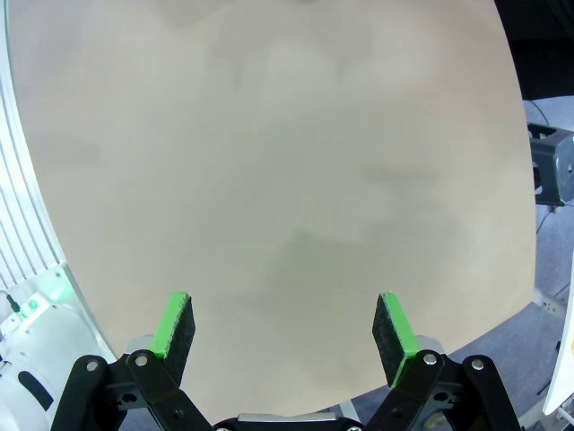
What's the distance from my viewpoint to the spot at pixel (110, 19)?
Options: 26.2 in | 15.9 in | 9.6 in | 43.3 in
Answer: 9.6 in
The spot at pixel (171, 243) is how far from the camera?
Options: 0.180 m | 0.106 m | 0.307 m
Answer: 0.307 m
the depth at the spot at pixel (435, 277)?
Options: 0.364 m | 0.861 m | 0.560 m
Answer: 0.364 m
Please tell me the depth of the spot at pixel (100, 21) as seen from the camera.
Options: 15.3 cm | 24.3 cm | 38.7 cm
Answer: 24.3 cm
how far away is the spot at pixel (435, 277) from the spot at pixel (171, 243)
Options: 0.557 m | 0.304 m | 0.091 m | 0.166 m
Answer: 0.304 m
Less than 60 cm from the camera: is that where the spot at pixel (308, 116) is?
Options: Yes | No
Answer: Yes
